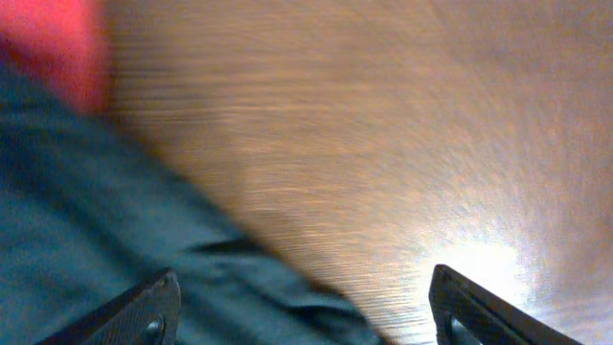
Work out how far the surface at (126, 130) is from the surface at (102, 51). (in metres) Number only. 0.048
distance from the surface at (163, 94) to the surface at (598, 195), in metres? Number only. 0.273
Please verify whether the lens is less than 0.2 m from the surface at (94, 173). yes
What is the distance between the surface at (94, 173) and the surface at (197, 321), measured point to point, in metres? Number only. 0.096
